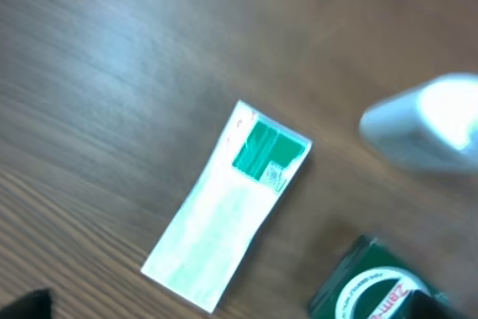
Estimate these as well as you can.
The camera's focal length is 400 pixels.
Query: Give three numbers, x, y, z, in centimetres: the position of the green packet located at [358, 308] relative to the camera, with axes x forward, y right, z down.
Result: [24.4, 7.6, 8.6]
Query: how far is the small white bottle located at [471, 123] from the camera along each axis (x forward, y right, z down)? give three numbers in centimetres.
Result: [16.6, 9.9, -1.9]
